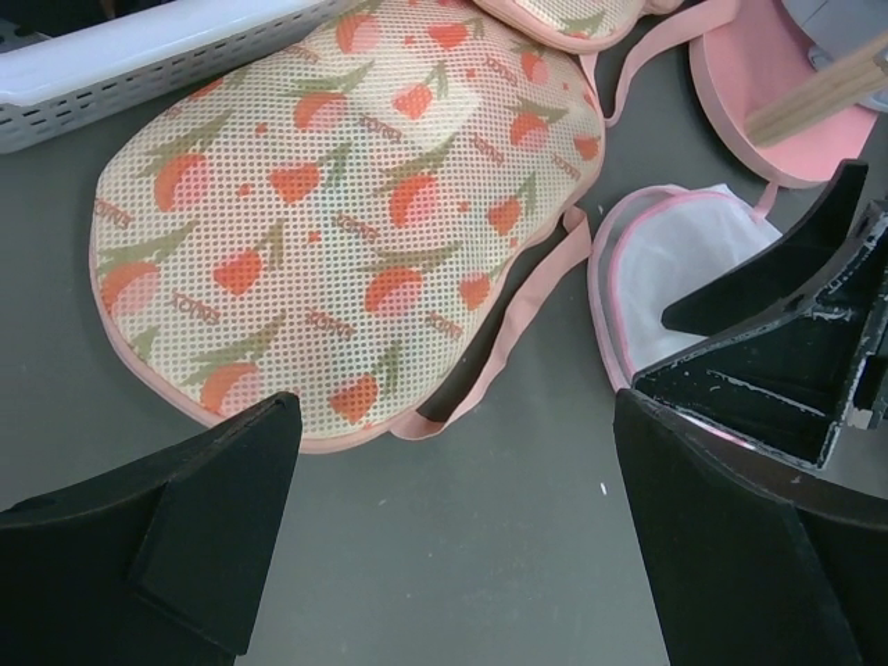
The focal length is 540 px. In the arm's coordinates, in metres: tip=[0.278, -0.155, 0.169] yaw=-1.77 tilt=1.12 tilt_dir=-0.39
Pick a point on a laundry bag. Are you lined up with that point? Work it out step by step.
Laundry bag: pixel (312, 229)
Spot straight below the gripper: (371, 422)
Error right in the image ≈ -0.032 m
Error up in the image ≈ 0.088 m
Image right, in the arm's axes = (cos(yaw), sin(yaw)) = (cos(-1.77), sin(-1.77)) = (-0.198, -0.980)
Image up, in the arm's axes = (-sin(yaw), cos(yaw)) = (0.980, -0.198)
Move = error right × image right + error up × image up = -0.032 × (-0.198, -0.980) + 0.088 × (0.980, -0.198) = (0.093, 0.014) m
Goal = tip + move = (0.278, -0.155) + (0.093, 0.014) = (0.371, -0.141) m
Length of the move = √(0.093² + 0.014²) = 0.094 m
Lined up (within 0.02 m)? 0.094 ≥ 0.02, so no
